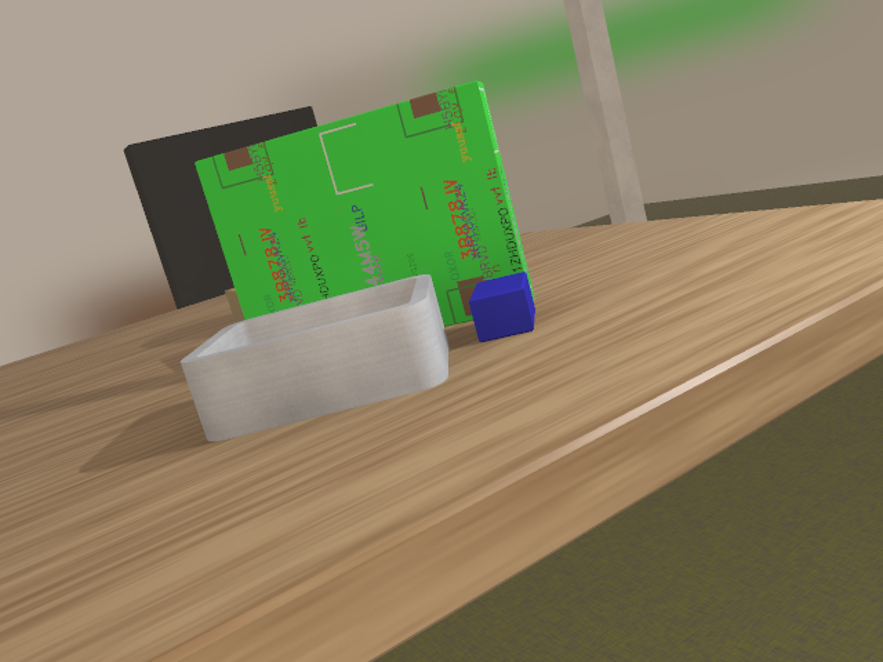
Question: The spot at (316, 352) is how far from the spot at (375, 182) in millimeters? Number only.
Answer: 140

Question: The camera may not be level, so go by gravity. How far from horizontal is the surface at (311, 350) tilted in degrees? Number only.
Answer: 90

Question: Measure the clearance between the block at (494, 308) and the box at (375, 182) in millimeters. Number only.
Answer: 9

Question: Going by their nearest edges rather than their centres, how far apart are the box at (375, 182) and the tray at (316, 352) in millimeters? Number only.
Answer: 33

